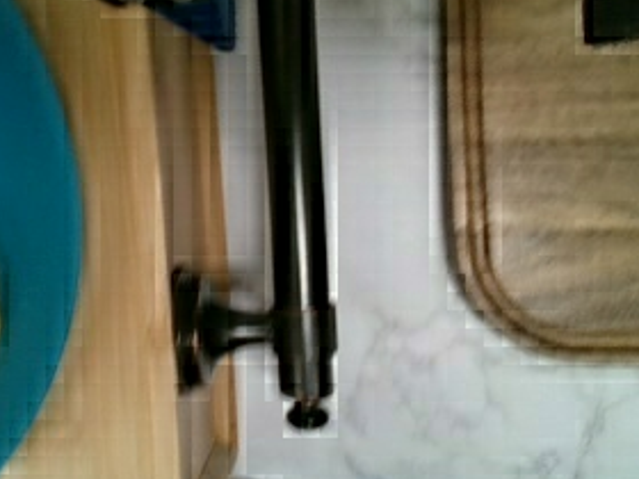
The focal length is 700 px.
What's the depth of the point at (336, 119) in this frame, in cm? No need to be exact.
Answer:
34 cm.
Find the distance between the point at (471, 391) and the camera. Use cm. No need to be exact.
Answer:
35 cm.
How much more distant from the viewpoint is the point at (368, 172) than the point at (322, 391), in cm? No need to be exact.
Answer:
8 cm.
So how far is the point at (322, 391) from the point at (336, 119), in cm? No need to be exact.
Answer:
14 cm.
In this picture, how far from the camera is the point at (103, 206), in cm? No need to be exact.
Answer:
22 cm.
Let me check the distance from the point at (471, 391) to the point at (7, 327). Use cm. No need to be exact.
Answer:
23 cm.
